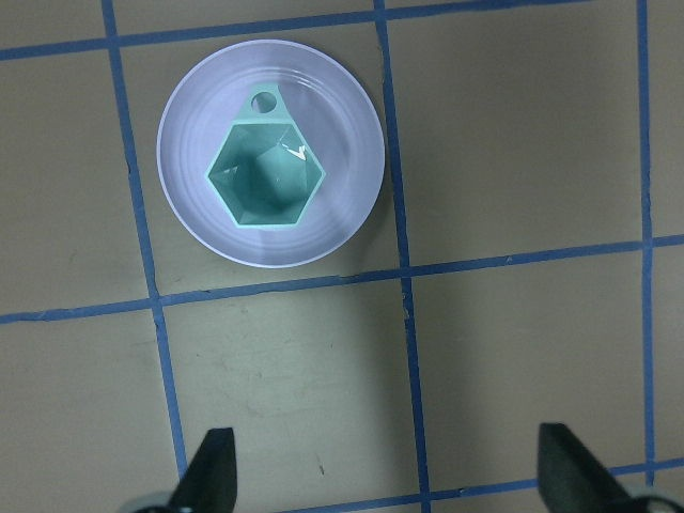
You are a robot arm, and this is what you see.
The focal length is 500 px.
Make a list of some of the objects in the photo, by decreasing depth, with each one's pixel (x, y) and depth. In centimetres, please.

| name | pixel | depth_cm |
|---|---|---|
| green hexagonal cup | [265, 173] | 46.0 |
| light purple plate | [338, 119] | 45.2 |

